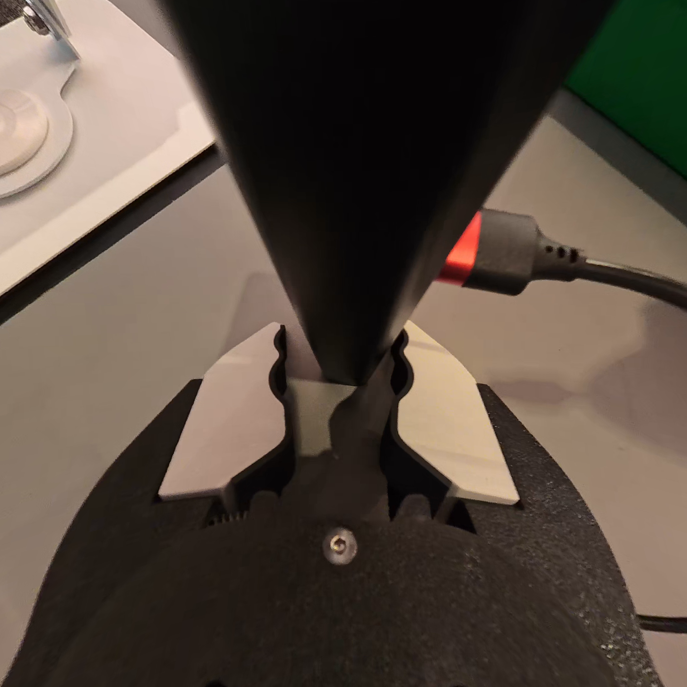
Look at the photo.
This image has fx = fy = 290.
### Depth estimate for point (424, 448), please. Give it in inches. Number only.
2.8

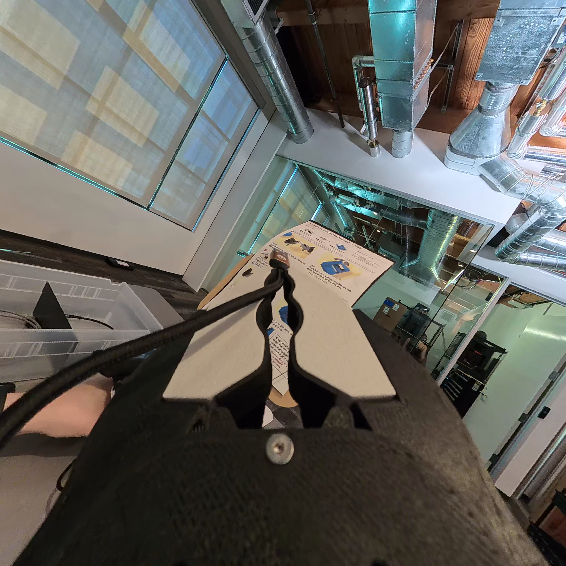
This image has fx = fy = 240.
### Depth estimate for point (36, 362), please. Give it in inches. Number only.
14.2

